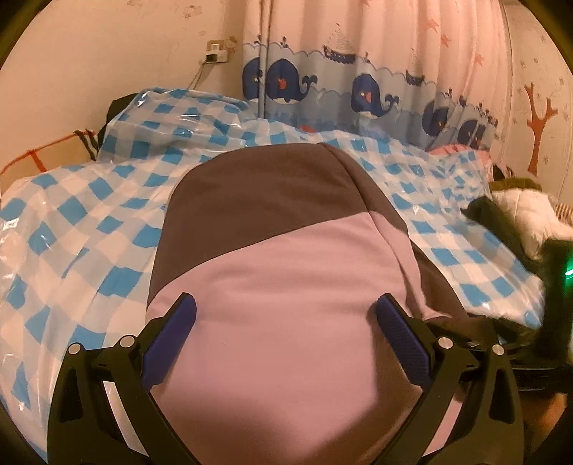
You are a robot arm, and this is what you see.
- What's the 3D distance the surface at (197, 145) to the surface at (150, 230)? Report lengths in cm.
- 35.1 cm
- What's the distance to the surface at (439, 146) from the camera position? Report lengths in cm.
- 106.3 cm
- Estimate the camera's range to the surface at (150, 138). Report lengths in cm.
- 50.4 cm
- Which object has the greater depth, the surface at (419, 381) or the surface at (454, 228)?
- The surface at (454, 228)
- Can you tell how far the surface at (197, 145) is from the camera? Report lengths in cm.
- 57.9 cm
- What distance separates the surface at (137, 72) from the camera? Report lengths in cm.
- 64.5 cm
